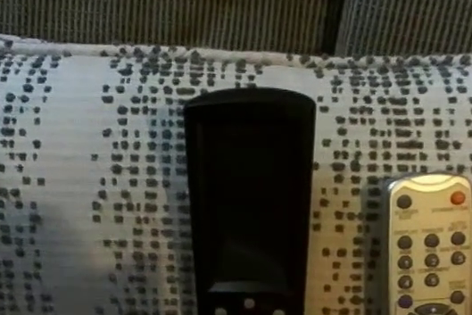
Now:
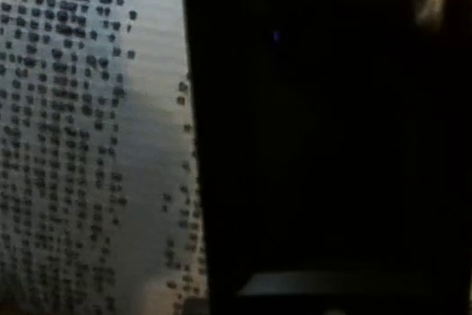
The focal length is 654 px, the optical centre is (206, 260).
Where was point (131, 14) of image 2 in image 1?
[35, 143]
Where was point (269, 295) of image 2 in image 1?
moved
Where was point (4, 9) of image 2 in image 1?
out of view
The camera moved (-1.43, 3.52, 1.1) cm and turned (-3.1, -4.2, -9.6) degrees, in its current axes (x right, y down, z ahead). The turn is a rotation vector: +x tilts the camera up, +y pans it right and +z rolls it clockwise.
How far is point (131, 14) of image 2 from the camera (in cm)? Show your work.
Match in image 1: (35, 143)
Lens distortion: small
Corrected for the turn = (35, 143) rotated by (3.1, 4.2, 9.6) degrees = (108, 85)
Shift in y = 85 - 14 = 71 px
Pixels from centre = 85 - 260 = -175 px
Depth = (focal length * move down - pixels from centre * move ahead) / shift = (654 * 3.52 - (-175) * 1.1) / 71 = (2302.08 - (-192.5)) / 71 = 2494.58 / 71 = 35.1 cm
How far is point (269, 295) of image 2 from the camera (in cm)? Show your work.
Match in image 1: it moved, so can't triangulate
Depth by eye ≈ 14.3 cm
